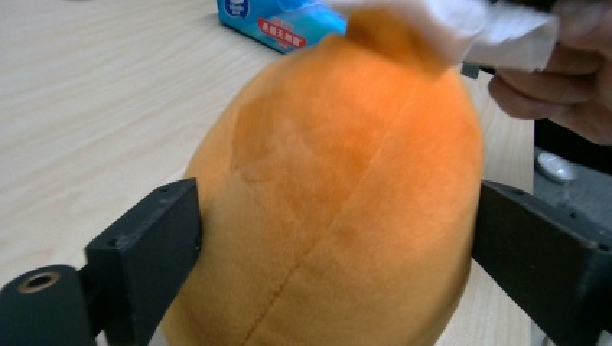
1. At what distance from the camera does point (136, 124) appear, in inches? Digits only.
9.0
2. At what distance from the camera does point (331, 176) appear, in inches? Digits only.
3.2
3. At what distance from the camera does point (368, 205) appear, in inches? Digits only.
3.1
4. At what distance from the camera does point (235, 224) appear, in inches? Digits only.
3.2
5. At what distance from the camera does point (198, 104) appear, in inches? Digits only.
10.1
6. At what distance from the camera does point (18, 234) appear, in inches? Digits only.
6.3
